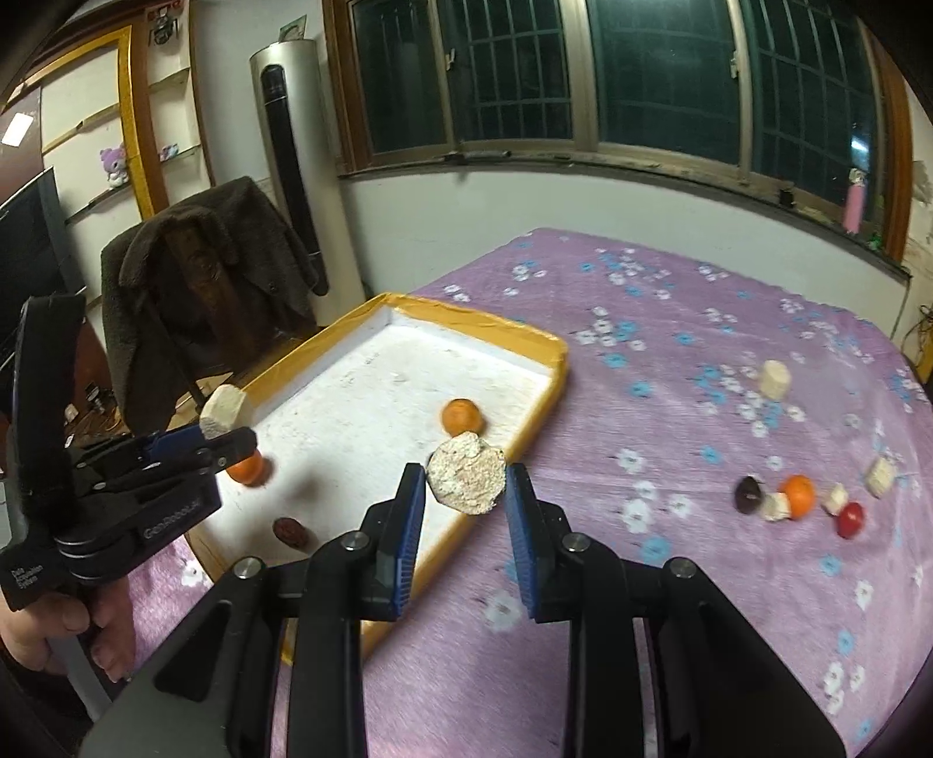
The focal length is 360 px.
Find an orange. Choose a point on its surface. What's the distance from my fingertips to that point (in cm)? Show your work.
Where the fingertips would meet: pixel (465, 483), depth ≈ 12.9 cm
Orange: pixel (461, 417), depth ≈ 26.4 cm
Ahead = object depth − fingertip depth = 26.4 − 12.9 = 13.5 cm
Right of the fingertips ≈ -0.2 cm
Down from the fingertips ≈ -1.2 cm
Distance = √(ahead² + right² + down²) = √(13.5² + (-0.2)² + (-1.2)²) = 13.6 cm
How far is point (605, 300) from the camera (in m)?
0.432
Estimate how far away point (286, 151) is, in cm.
128.7
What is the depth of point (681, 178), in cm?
87.3
